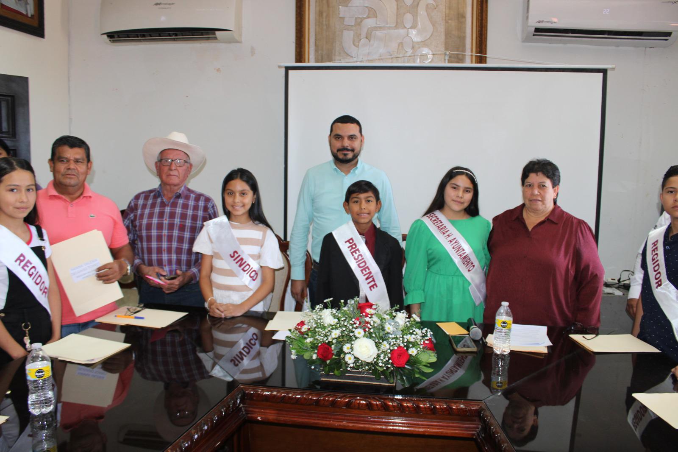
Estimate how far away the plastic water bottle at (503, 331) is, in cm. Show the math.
Edge pixels: (505, 301), (500, 354)
Actual span across the line of sight ~ 19.5 cm
Span in pixels = sqrt((505 - 500)**2 + (354 - 301)**2) = 53 px
Focal length ~ 450 px
Depth = focal length * actual span / span in pixels = 450 * 19.5 / 53 = 165.6 cm
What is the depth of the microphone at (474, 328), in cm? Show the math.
Edge pixels: (472, 318), (476, 341)
Actual span across the line of sight ~ 9.2 cm
Span in pixels = sqrt((476 - 472)**2 + (341 - 318)**2) = 23 px
Depth = focal length * actual span / span in pixels = 450 * 9.2 / 23 = 180.0 cm
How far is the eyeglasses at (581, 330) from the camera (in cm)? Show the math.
Edge pixels: (565, 329), (598, 330)
Actual span across the line of sight ~ 14.3 cm
Span in pixels = sqrt((598 - 565)**2 + (330 - 329)**2) = 33 px
Depth = focal length * actual span / span in pixels = 450 * 14.3 / 33 = 195.0 cm
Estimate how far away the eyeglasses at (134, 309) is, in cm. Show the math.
Edge pixels: (125, 311), (144, 308)
Actual span across the line of sight ~ 9.1 cm
Span in pixels = sqrt((144 - 125)**2 + (311 - 308)**2) = 19 px
Depth = focal length * actual span / span in pixels = 450 * 9.1 / 19 = 215.5 cm
